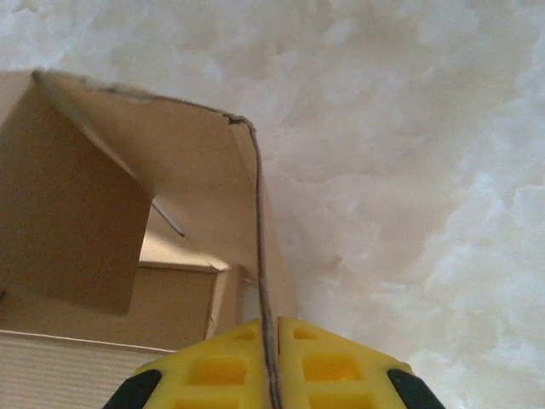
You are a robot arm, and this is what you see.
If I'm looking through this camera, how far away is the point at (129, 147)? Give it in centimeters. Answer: approximately 10.1 centimeters
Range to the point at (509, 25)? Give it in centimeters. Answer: approximately 16.1 centimeters
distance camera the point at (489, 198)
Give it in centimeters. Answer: approximately 16.3 centimeters
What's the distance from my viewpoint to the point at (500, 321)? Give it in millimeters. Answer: approximately 161 millimeters
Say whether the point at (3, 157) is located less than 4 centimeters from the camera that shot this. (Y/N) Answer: N
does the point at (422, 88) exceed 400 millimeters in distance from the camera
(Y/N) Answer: N
